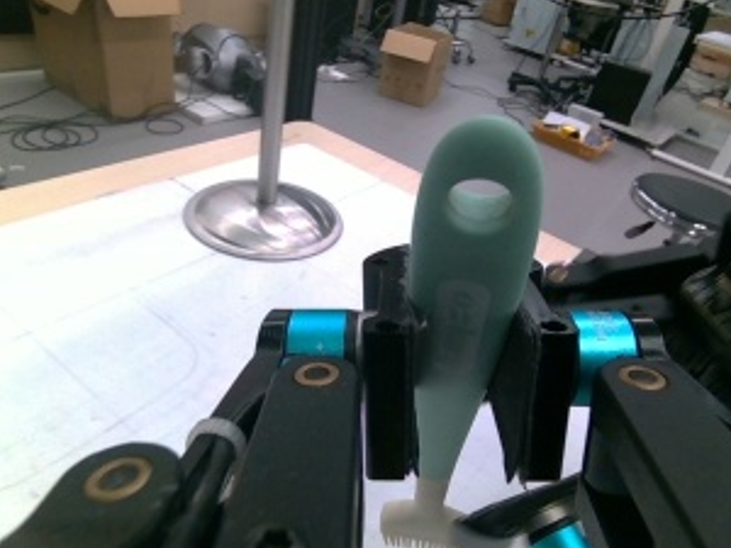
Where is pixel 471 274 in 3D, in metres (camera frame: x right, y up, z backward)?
(0.018, 0.000, -0.087)

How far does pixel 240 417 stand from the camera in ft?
0.232

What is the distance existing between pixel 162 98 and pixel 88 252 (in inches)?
79.28

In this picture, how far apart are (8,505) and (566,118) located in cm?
298.9

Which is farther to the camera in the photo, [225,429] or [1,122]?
[1,122]

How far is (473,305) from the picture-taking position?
0.294 ft

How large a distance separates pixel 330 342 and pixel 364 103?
2.841 m

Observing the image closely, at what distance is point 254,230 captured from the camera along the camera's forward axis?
19.42 inches

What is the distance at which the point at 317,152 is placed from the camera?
0.670m

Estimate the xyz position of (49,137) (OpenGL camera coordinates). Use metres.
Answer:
(-1.126, 0.490, -1.949)

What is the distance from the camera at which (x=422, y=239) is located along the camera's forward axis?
0.087m

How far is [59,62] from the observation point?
217.4 centimetres

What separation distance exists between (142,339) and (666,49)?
11.363 feet

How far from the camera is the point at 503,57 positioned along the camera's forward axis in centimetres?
430.6

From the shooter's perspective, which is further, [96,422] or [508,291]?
[96,422]

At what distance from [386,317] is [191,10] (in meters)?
3.047

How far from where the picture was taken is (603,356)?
3.08 inches

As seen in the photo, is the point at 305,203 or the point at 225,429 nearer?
the point at 225,429

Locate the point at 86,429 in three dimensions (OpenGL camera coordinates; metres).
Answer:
(-0.155, -0.087, -0.306)

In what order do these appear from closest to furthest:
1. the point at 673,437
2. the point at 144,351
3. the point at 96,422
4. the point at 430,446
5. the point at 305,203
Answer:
the point at 673,437 < the point at 430,446 < the point at 96,422 < the point at 144,351 < the point at 305,203

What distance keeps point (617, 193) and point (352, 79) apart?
1.623 metres

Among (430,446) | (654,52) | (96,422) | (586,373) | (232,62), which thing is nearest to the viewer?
(586,373)

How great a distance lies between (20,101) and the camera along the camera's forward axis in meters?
2.150
